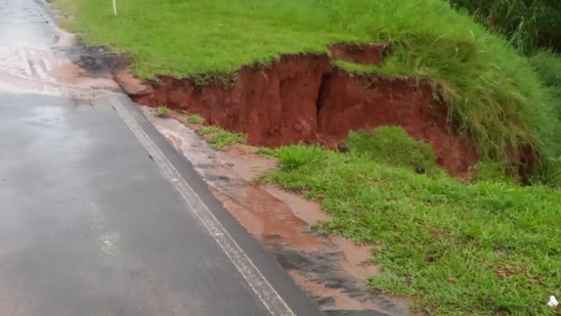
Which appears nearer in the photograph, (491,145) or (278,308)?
(278,308)

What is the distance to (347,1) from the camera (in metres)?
15.8

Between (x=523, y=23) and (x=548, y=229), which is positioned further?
(x=523, y=23)

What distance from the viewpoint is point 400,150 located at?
10.1m

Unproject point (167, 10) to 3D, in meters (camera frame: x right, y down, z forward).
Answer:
(-2.49, -3.25, 16.28)

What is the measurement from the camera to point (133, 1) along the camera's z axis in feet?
60.1

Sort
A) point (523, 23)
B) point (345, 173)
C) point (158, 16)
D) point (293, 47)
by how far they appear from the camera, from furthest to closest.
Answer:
point (523, 23), point (158, 16), point (293, 47), point (345, 173)

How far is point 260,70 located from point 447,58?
370 cm

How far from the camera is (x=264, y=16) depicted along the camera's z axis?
15.3 metres

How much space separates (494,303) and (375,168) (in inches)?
100

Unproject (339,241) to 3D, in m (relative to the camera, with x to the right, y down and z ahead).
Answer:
(0.40, 0.58, 5.25)

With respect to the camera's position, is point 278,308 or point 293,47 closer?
point 278,308

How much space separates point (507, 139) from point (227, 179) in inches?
290

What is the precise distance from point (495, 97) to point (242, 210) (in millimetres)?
8181

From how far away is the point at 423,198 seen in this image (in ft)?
19.9

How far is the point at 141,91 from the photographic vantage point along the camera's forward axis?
9571mm

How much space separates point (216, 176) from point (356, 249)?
6.14 feet

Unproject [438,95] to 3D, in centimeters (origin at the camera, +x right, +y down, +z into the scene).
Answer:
(256, -102, 1237)

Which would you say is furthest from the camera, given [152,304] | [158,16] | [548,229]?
[158,16]

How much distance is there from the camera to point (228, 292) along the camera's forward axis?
4.48 meters

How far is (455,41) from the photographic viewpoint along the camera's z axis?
43.9 ft

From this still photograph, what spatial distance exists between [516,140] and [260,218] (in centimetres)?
813

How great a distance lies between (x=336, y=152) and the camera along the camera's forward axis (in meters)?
7.45
